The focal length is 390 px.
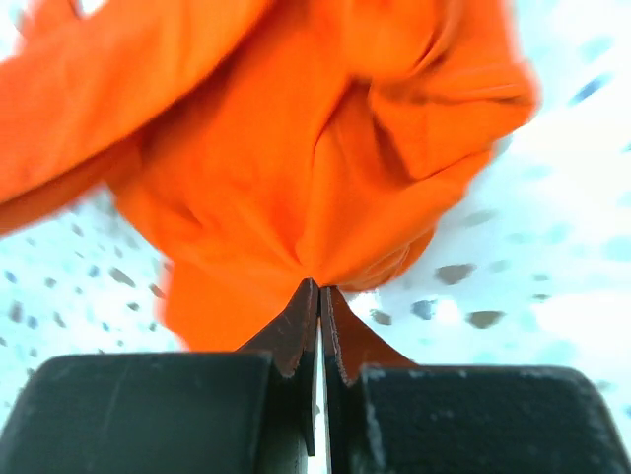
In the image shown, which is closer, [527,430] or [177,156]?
[527,430]

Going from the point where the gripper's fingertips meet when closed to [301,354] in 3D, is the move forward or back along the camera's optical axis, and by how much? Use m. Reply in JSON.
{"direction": "back", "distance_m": 0.070}

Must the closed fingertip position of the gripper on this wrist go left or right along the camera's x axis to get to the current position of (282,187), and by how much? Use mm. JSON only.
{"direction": "left", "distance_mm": 23}

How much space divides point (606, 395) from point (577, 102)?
0.502 ft

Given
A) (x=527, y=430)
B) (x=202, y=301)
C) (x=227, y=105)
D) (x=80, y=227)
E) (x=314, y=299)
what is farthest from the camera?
(x=80, y=227)

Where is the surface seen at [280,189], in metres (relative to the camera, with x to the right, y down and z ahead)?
(-0.025, -0.032, 0.230)

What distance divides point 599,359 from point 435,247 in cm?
10.3

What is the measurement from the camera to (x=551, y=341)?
209 mm

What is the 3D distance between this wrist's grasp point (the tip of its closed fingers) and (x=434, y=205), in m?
0.067

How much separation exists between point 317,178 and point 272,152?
0.151 feet

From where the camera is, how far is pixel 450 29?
180 mm

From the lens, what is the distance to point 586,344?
8.00 inches

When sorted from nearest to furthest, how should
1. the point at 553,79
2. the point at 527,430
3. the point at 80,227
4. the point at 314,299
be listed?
1. the point at 527,430
2. the point at 314,299
3. the point at 553,79
4. the point at 80,227

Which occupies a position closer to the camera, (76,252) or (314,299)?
(314,299)

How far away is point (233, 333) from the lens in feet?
0.880

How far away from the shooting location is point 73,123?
211 mm

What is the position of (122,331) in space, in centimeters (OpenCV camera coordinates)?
(-17.3, 7.6, 33.2)

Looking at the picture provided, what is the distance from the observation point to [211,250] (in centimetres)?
24.9

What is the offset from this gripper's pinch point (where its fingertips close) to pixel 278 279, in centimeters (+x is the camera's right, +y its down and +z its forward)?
(-2.4, 0.3, 6.9)

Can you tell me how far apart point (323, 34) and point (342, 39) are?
0.065 feet

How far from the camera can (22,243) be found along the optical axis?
37.0 centimetres

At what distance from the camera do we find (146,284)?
1.033 feet

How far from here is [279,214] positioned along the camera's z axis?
0.227 metres

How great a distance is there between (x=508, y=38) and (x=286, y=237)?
0.488 feet

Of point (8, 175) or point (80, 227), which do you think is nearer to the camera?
point (8, 175)

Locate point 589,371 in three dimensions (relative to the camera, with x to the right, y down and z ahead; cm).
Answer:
(14.2, 6.8, 20.4)

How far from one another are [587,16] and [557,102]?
4.1 cm
